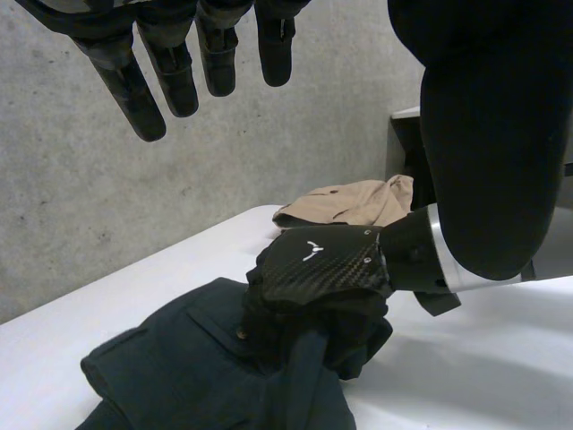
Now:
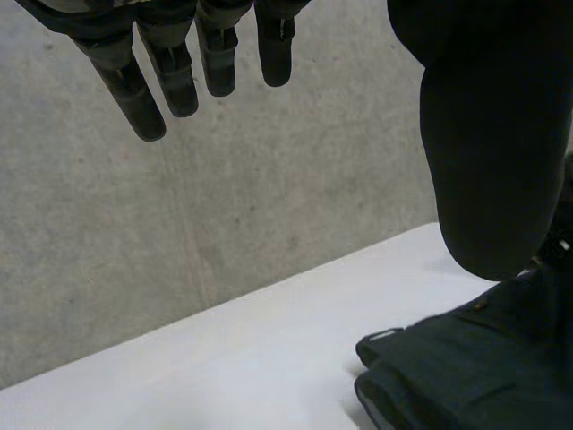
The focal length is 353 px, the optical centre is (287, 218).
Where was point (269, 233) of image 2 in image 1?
[71, 229]
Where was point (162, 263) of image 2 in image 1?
out of view
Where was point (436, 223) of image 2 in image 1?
[265, 206]
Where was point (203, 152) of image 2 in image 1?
out of view
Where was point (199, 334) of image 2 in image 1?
out of view
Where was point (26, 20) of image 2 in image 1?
out of view
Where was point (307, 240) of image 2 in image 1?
[122, 233]
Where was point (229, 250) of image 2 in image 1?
[14, 254]
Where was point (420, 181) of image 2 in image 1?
[245, 165]
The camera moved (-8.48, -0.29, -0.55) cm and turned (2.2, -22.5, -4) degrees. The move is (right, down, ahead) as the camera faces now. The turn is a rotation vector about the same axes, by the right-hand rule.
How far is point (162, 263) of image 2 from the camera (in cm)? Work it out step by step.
Match in image 1: out of view, so can't triangulate
Estimated depth ~ 63.9 cm
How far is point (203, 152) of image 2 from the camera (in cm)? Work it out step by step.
Match in image 1: out of view, so can't triangulate
Estimated depth ~ 65.7 cm
